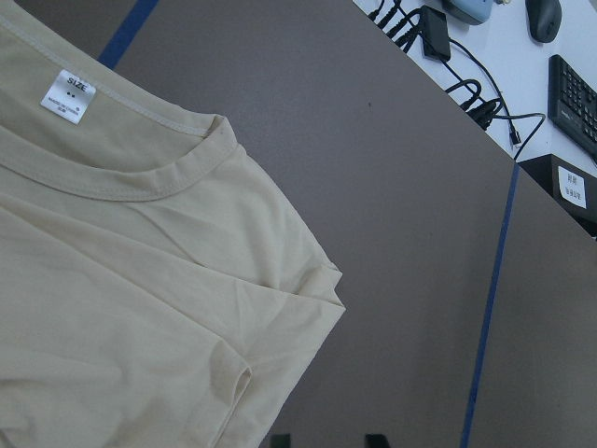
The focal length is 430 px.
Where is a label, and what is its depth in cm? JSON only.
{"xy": [69, 97], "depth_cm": 24.6}
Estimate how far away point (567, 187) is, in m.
0.64
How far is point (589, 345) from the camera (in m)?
0.54
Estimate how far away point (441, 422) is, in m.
0.37
